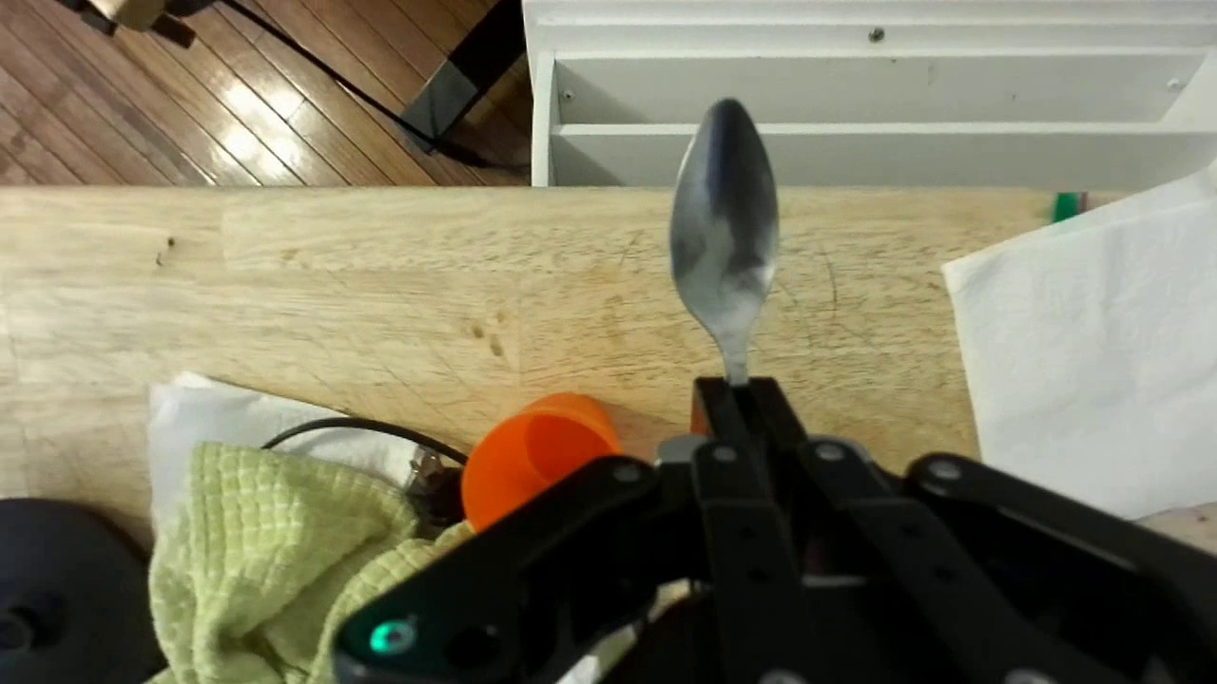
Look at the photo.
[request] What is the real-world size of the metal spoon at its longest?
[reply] The object referred to as the metal spoon is roughly 6.2 cm long.
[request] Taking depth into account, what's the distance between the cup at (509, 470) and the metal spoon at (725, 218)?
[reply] The estimated distance from the metal spoon to the cup is 22.2 cm.
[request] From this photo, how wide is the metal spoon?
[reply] The estimated width of the metal spoon is 2.4 cm.
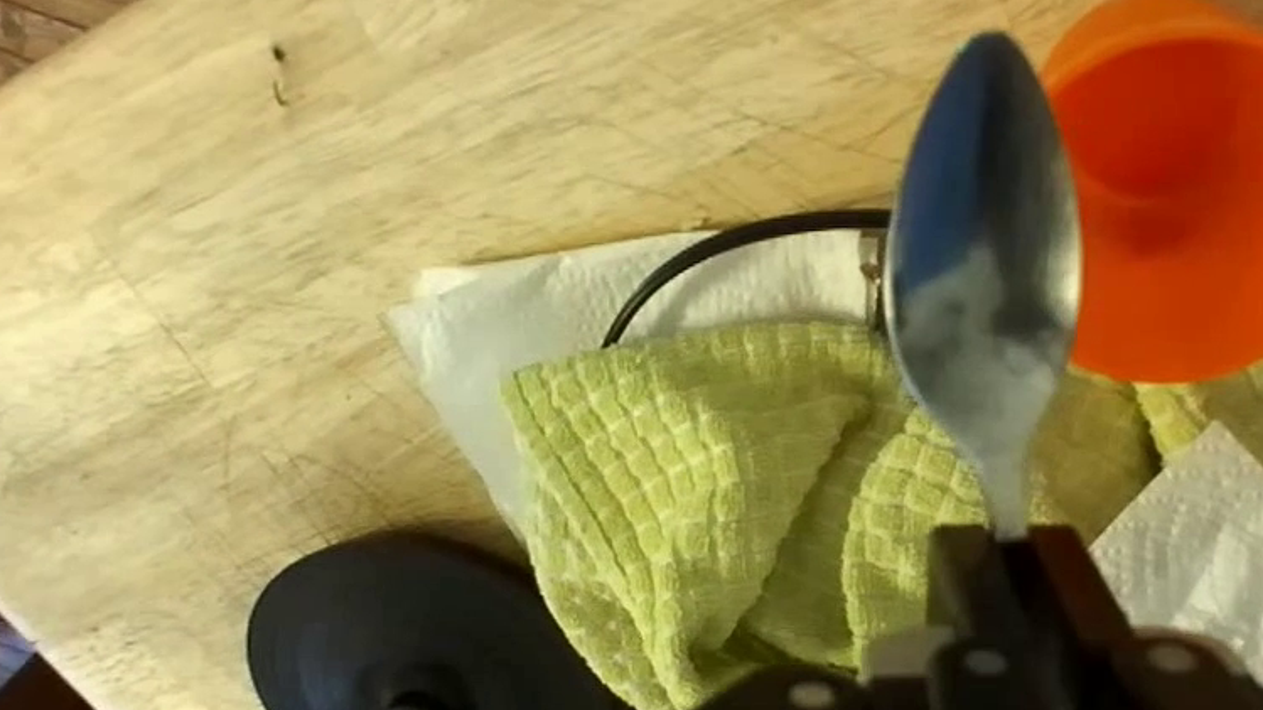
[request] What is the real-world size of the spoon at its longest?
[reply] The object referred to as the spoon is roughly 5.5 cm long.
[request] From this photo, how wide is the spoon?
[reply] The estimated width of the spoon is 2.4 cm.
